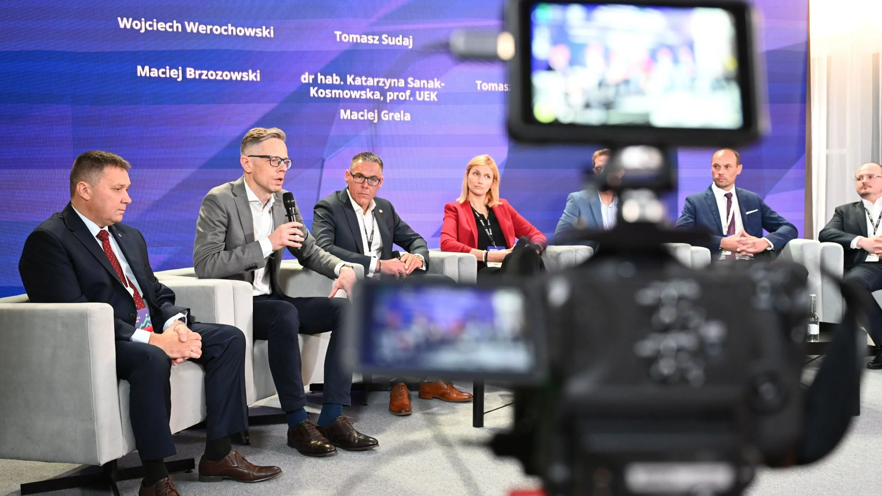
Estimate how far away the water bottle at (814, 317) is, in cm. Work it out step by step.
Endpoints: (813, 293), (813, 341)
Real size ≈ 25.1 cm
Size in the image = 341 - 293 = 48 px
Focal length ≈ 760 px
Depth = focal length · real size / size in the image = 760 · 25.1 / 48 = 397.4 cm
